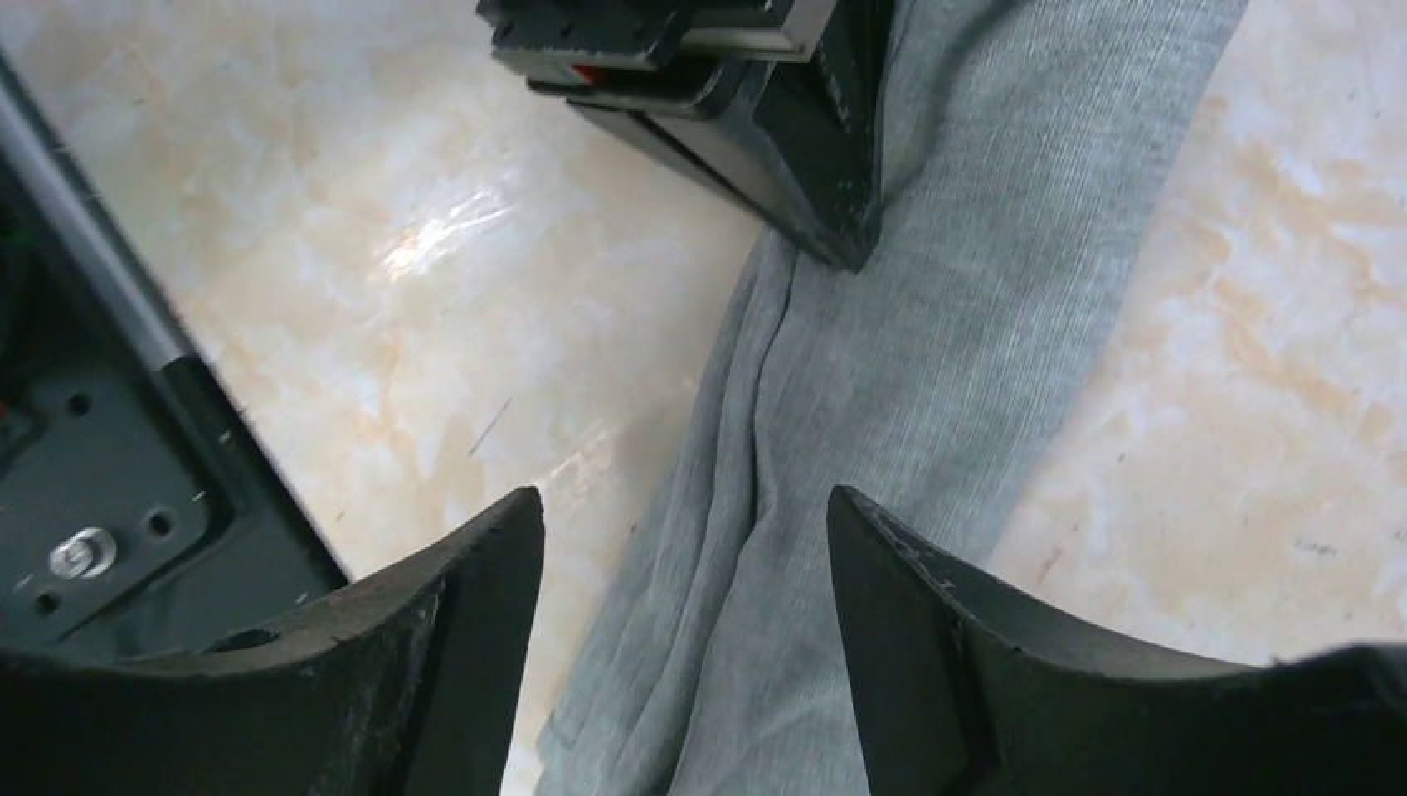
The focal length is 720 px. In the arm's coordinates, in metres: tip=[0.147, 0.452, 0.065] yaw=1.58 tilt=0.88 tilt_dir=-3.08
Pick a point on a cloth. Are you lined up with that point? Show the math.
Cloth: at (896, 372)
Where the gripper would land if lowered vertically: (696, 482)
Offset right in the image ≈ 0.049 m
Offset up in the image ≈ 0.028 m
Image right, in the arm's axes = (cos(yaw), sin(yaw)) = (cos(1.58), sin(1.58)) = (-0.009, 1.000)
Image up, in the arm's axes = (-sin(yaw), cos(yaw)) = (-1.000, -0.009)
Move = offset right · image right + offset up · image up = 0.049 · (-0.009, 1.000) + 0.028 · (-1.000, -0.009) = (-0.028, 0.049) m
Target = tip + move = (0.147, 0.452) + (-0.028, 0.049) = (0.119, 0.501) m
Length of the move = √((-0.028)² + 0.049²) = 0.056 m
Lined up (within 0.02 m)? 0.056 ≥ 0.02, so no
